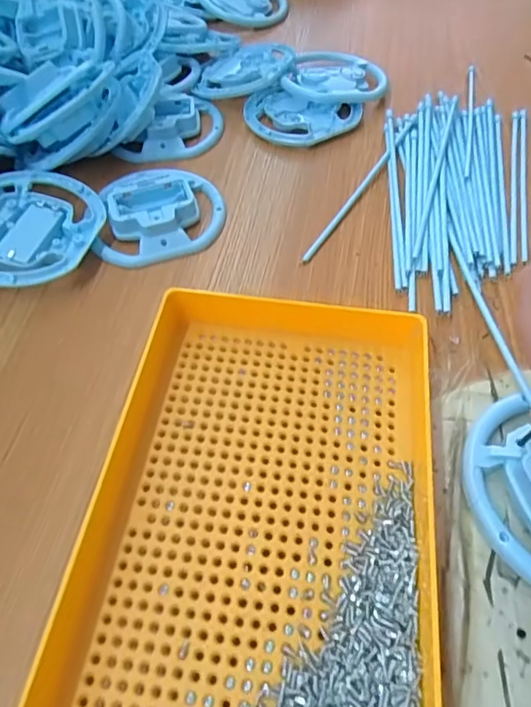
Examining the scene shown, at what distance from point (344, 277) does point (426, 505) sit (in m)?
0.16

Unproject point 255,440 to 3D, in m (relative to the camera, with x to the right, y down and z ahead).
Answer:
(-0.005, 0.044, 0.275)

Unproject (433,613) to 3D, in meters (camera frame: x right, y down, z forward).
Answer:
(0.069, 0.106, 0.222)

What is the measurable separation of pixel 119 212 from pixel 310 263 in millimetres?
141

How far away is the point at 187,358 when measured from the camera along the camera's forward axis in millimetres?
303

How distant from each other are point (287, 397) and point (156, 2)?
39.6cm

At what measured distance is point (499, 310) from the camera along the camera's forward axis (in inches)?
13.01

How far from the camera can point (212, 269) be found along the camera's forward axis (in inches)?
14.13

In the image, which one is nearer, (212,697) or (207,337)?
(212,697)

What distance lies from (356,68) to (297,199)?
7.19 inches

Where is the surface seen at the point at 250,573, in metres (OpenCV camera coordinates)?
(-0.006, 0.097, 0.242)

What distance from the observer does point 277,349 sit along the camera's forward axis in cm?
30.5

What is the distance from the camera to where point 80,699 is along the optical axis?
222 millimetres

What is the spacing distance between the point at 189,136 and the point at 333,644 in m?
0.39

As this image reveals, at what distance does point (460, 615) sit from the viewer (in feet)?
0.79

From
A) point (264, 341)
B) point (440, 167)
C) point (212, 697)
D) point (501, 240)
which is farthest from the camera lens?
point (440, 167)

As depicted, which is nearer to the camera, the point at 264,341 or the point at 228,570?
the point at 228,570

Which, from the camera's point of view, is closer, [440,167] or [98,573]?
[98,573]

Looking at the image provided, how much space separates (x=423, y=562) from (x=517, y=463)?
7.2 centimetres

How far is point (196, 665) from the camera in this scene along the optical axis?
22.5cm

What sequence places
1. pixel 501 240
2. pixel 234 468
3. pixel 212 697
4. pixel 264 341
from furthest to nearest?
pixel 501 240 → pixel 264 341 → pixel 234 468 → pixel 212 697

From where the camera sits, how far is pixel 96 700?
8.72 inches

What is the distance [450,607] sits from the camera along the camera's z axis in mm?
243
